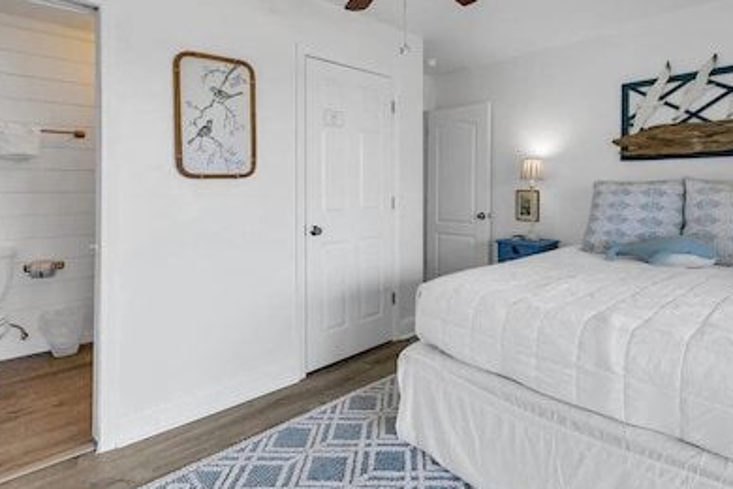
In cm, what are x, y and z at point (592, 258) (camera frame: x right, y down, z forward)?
(134, 9, 283)

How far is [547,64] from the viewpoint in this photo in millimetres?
3981

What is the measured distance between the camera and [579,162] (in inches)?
149

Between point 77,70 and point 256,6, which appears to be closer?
point 256,6

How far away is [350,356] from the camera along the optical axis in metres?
3.57

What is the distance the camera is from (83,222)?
407cm

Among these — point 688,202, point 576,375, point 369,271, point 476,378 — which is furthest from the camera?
point 369,271

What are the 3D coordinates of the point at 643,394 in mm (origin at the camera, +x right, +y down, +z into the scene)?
(817, 441, 1366)

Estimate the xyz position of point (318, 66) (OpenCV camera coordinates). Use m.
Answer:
(-0.28, -1.11, 3.27)

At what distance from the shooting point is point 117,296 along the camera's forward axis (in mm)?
2456

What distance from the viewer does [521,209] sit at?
4.14 metres

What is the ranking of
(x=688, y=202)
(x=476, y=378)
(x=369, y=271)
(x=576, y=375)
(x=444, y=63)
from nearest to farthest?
(x=576, y=375) → (x=476, y=378) → (x=688, y=202) → (x=369, y=271) → (x=444, y=63)

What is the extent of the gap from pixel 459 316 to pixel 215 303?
4.84 ft

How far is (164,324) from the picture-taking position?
103 inches

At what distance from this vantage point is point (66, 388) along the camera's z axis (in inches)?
125

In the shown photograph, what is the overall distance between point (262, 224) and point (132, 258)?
0.74m

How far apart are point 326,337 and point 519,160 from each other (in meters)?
2.24

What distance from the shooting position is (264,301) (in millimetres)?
3036

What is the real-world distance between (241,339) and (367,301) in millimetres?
1042

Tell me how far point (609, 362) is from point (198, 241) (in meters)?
2.11

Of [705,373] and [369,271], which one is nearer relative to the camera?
[705,373]

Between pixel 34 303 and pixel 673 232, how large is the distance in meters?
4.40

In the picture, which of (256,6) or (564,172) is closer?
(256,6)
